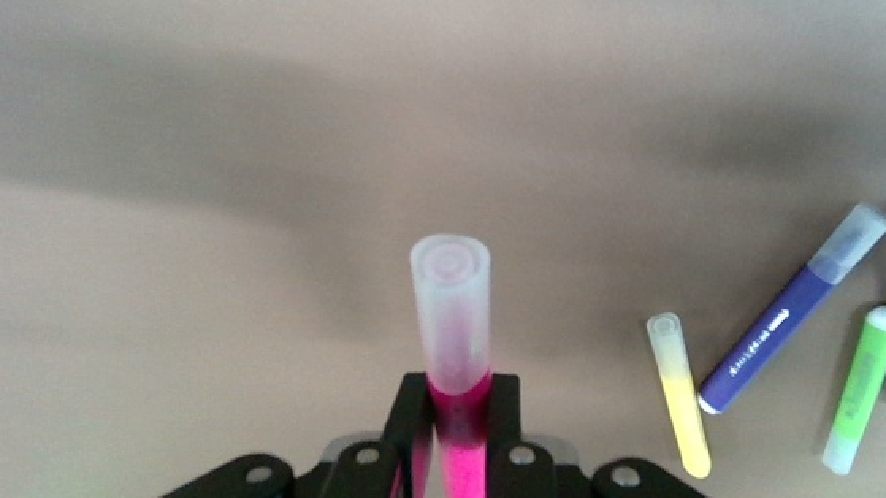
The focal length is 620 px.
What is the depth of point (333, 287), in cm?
26.4
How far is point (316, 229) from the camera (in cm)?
24.6
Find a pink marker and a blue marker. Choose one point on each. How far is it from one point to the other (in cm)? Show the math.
Pink marker: pixel (449, 264), depth ~ 11.9 cm
Blue marker: pixel (864, 224), depth ~ 26.1 cm
Difference in the image plane ~ 16.7 cm
Depth difference = 26.1 - 11.9 = 14.2 cm
Straight-line distance = sqrt(difference in the image plane**2 + depth difference**2) = sqrt(16.7**2 + 14.2**2) = 21.9 cm
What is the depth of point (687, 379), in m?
0.31
